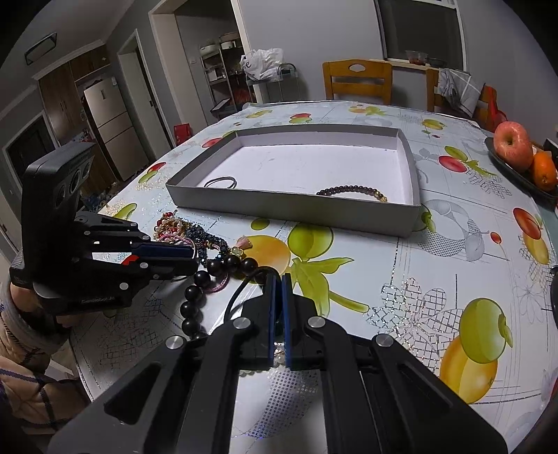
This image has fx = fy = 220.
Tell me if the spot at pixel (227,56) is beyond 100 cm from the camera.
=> yes
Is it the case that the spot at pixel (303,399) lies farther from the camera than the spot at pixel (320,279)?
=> no
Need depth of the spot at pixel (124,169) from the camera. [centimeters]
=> 271.1 cm
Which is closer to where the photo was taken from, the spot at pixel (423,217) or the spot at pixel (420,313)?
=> the spot at pixel (420,313)
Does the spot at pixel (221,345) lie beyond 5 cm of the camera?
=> yes
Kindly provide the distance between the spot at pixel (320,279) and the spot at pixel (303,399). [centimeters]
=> 9.0 cm
